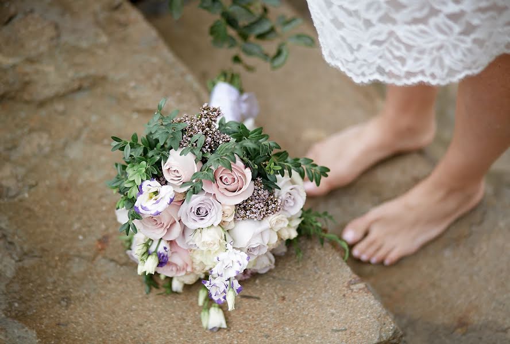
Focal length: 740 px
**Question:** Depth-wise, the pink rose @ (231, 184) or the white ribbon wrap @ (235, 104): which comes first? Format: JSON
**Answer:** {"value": "pink rose"}

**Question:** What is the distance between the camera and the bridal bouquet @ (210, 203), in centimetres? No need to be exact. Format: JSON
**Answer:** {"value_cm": 91}

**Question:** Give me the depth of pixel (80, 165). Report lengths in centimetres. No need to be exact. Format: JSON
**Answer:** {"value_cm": 115}

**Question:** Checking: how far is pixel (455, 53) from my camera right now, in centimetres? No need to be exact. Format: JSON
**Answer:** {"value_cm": 80}

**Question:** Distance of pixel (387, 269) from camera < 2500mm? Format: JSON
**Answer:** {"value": true}

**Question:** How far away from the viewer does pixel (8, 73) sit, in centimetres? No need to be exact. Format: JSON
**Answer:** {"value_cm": 119}

